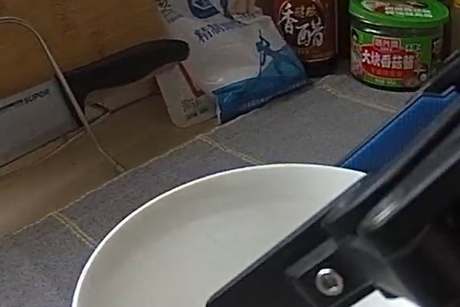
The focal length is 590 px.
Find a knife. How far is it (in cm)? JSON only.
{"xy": [21, 122], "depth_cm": 41.5}
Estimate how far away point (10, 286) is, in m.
0.36
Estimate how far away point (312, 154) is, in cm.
48.5
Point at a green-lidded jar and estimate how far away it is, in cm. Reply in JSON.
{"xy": [396, 29], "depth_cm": 54.9}
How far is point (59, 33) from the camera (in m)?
0.44
